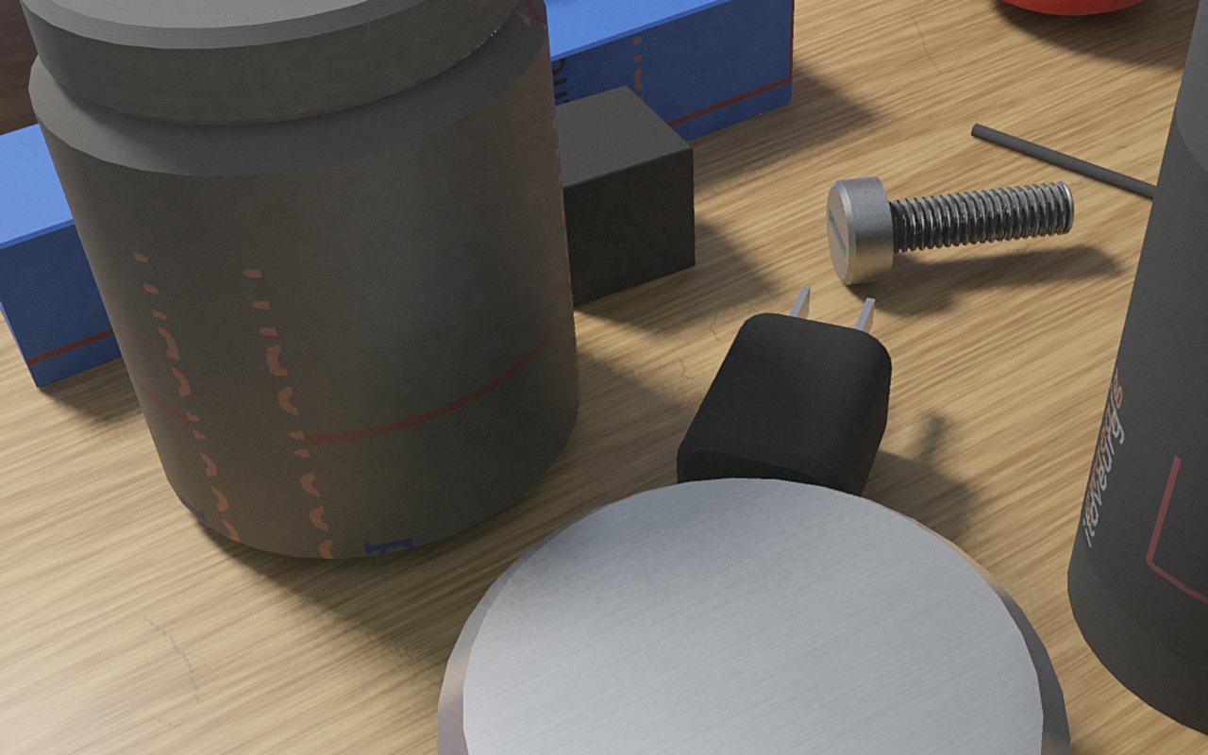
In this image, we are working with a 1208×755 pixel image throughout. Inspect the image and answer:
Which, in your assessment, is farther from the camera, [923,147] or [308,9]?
[923,147]

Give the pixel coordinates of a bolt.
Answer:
(933, 222)

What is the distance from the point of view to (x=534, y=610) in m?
0.203

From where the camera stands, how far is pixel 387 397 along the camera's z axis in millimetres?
230

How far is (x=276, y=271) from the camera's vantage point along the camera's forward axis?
0.693 ft

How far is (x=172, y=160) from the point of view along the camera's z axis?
20.2 cm

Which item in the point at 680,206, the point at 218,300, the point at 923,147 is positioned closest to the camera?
the point at 218,300

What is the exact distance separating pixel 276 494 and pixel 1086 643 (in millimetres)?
138

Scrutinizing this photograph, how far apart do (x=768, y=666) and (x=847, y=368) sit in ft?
0.234

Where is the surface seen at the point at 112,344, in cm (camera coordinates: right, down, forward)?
(-10.5, -0.7, 30.5)

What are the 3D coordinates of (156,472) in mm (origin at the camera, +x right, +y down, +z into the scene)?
(-88, 19, 281)

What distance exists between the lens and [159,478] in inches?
11.00

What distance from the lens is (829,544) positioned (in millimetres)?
209

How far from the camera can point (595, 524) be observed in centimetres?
21.5

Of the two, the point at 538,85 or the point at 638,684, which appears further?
the point at 538,85

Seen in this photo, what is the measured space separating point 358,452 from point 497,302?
0.112ft

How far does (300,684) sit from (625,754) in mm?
77

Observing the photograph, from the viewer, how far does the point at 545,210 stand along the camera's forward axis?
238 mm
